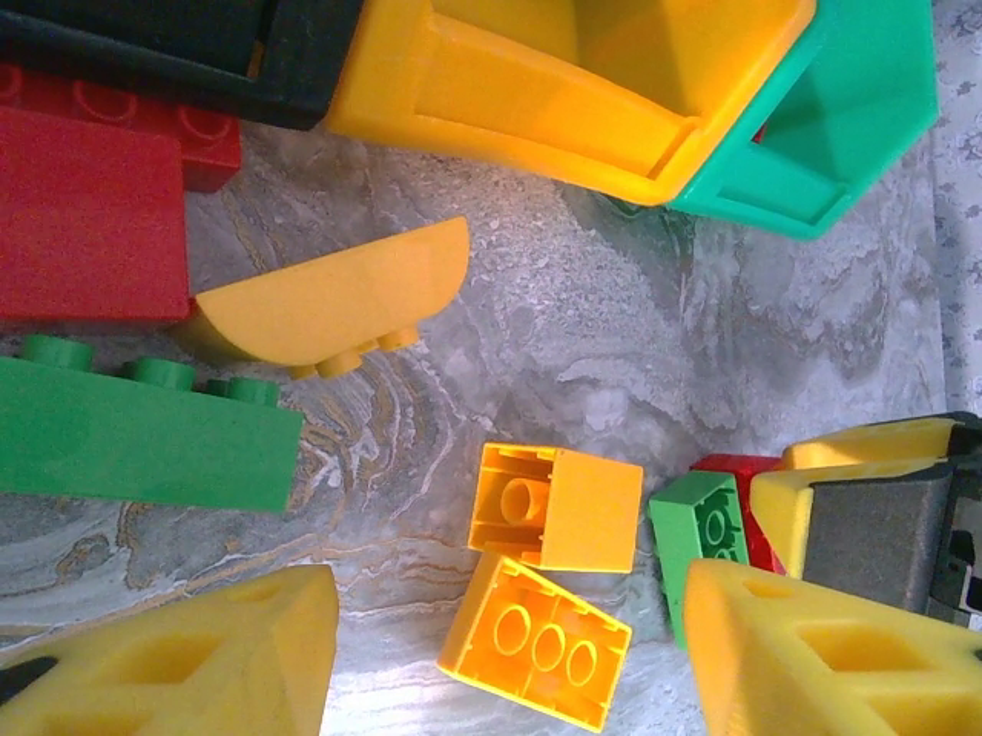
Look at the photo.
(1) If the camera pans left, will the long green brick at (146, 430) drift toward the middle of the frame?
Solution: yes
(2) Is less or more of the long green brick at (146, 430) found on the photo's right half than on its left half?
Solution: less
